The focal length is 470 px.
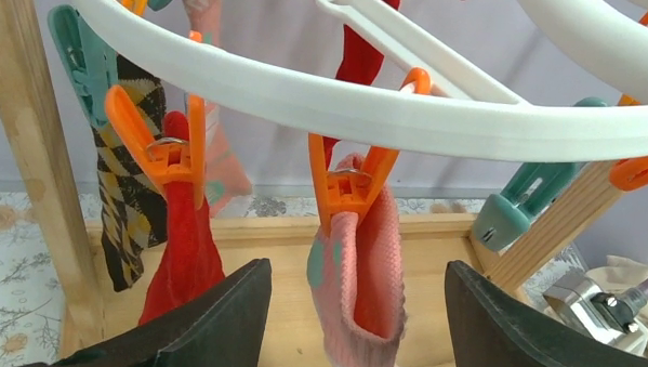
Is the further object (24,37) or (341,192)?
(24,37)

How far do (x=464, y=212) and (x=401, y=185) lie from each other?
12.5 cm

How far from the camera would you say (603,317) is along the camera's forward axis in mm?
256

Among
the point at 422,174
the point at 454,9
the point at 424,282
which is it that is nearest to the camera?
the point at 454,9

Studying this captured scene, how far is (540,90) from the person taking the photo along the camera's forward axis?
69.0 cm

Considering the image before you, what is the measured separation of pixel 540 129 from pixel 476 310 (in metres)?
0.051

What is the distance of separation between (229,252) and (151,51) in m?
0.491

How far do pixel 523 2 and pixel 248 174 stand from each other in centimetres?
55.4

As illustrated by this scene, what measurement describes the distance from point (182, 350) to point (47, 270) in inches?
21.77

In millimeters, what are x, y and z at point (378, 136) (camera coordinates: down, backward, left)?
(-13, -128, -15)

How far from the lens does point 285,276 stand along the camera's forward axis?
612 millimetres

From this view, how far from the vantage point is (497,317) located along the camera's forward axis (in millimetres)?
92

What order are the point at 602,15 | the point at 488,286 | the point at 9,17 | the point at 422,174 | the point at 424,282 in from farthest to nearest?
the point at 422,174 → the point at 424,282 → the point at 9,17 → the point at 602,15 → the point at 488,286

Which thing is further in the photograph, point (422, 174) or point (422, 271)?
point (422, 174)

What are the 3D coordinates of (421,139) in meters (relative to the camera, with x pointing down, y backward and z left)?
(-0.012, -0.126, -0.027)

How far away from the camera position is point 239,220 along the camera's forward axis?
60.9 cm

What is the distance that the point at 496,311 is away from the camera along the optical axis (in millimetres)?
95

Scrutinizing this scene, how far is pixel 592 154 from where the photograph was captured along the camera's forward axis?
0.122 metres

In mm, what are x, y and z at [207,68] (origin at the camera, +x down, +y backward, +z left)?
(-32, -136, 32)

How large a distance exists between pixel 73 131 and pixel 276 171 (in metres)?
0.263

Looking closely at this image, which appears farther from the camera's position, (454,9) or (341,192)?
(454,9)

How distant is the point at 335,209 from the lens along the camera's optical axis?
0.573 feet

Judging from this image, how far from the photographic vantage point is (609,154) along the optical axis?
0.122m
